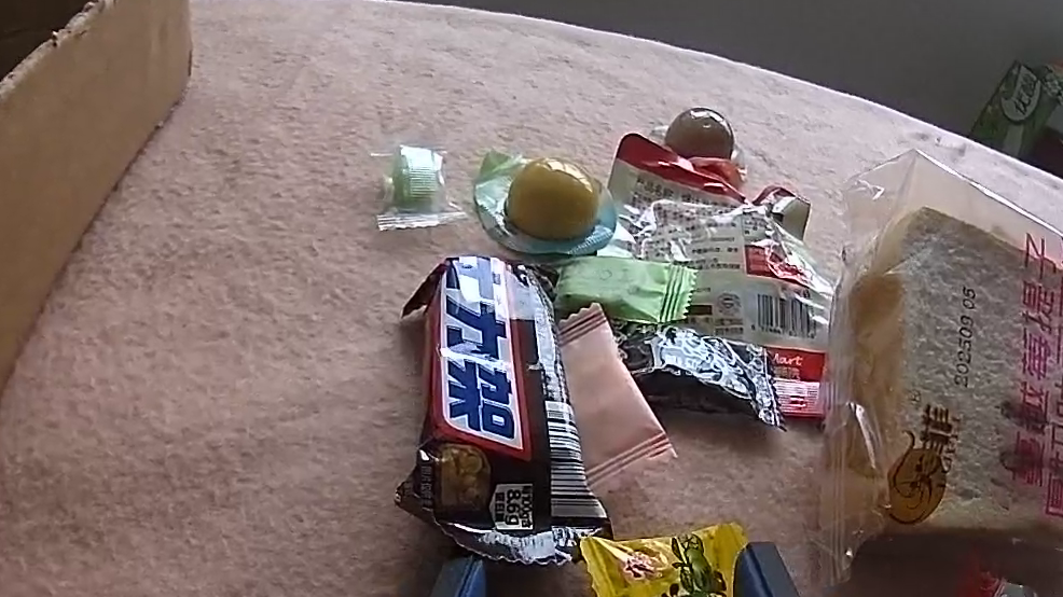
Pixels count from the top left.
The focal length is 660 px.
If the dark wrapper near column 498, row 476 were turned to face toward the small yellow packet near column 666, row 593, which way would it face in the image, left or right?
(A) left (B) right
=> B
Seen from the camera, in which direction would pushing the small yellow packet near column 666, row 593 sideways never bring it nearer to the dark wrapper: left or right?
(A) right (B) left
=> A
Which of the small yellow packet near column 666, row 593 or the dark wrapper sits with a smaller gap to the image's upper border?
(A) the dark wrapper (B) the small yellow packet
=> A
